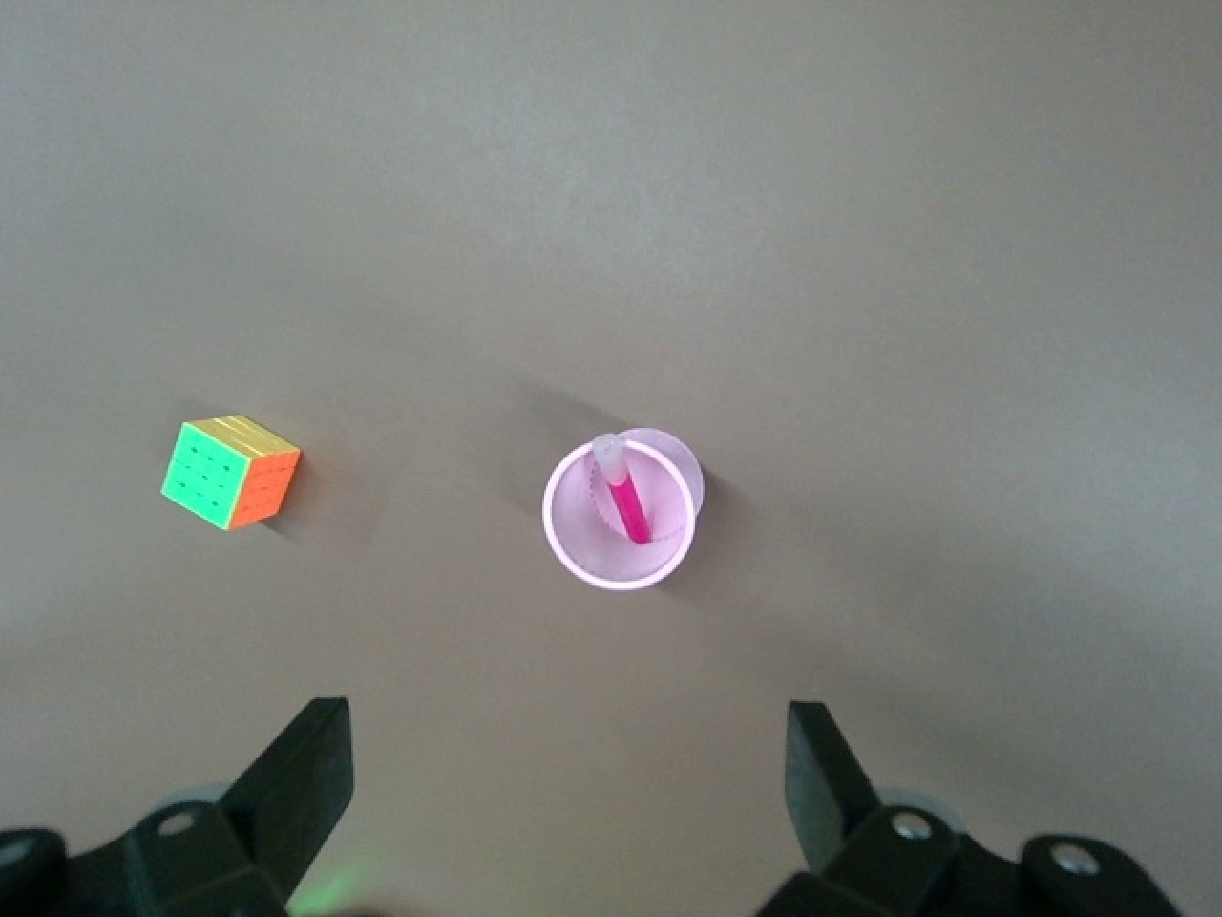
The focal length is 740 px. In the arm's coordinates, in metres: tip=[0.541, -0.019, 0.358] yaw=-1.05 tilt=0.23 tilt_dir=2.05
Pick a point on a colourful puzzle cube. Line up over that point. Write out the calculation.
Colourful puzzle cube: pixel (231, 472)
Spot straight below the gripper: (718, 514)
Error right in the image ≈ -0.338 m
Error up in the image ≈ 0.036 m
Image right, in the arm's axes = (cos(yaw), sin(yaw)) = (cos(-1.05), sin(-1.05)) = (0.498, -0.867)
Image up, in the arm's axes = (-sin(yaw), cos(yaw)) = (0.867, 0.498)
Move = error right × image right + error up × image up = -0.338 × (0.498, -0.867) + 0.036 × (0.867, 0.498) = (-0.137, 0.311) m
Target = tip + move = (0.541, -0.019) + (-0.137, 0.311) = (0.404, 0.292) m
Distance to move = √((-0.137)² + 0.311²) = 0.340 m
Lined up already (within 0.02 m)? 0.340 ≥ 0.02, so no
